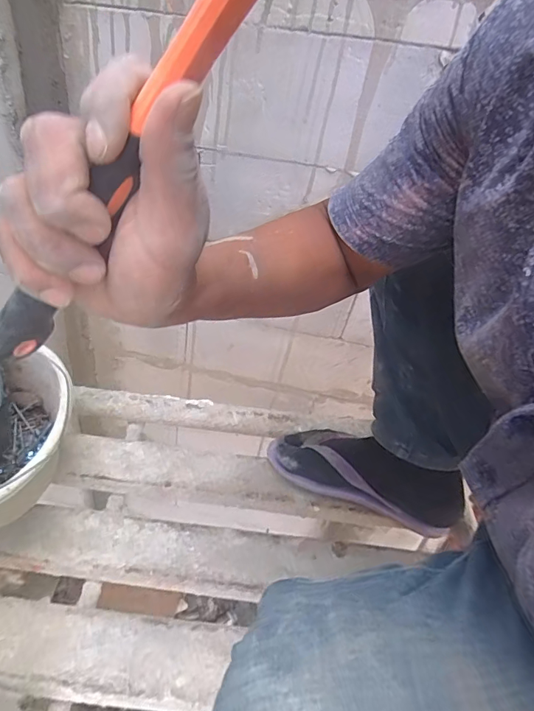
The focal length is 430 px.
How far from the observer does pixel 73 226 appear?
15.8 cm

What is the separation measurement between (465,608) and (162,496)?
457mm

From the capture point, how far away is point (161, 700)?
1.686 ft

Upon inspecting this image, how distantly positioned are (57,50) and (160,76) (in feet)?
2.16

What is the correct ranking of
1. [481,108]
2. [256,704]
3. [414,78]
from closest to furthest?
1. [256,704]
2. [481,108]
3. [414,78]

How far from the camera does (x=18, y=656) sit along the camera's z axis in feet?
1.66

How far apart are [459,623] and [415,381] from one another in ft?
1.12

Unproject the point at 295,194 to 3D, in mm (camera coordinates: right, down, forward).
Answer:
(51, -295, 733)

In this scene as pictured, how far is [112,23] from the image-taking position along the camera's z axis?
0.54 meters

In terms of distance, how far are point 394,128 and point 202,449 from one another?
57.5cm

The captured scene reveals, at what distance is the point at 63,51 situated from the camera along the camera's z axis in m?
0.58

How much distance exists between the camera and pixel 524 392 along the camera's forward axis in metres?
0.22

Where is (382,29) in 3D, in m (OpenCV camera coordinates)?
(0.165, -0.460, 0.535)

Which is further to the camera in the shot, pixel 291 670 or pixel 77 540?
pixel 77 540

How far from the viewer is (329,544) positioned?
63.3 centimetres

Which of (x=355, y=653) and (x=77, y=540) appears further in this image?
(x=77, y=540)

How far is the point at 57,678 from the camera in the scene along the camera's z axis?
50.7 cm

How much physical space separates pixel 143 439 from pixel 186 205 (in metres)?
0.57

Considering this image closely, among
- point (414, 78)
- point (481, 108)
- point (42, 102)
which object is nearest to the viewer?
point (481, 108)

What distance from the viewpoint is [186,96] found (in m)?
0.14

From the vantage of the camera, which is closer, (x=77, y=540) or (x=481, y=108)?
(x=481, y=108)

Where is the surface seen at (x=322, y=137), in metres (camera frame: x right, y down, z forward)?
(0.093, -0.366, 0.662)

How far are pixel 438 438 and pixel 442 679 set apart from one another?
374 mm
